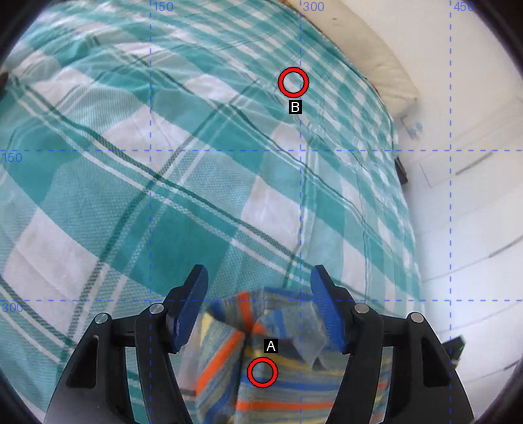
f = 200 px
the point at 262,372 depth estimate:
13.6cm
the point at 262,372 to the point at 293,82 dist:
72.0cm
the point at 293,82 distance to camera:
55.4cm
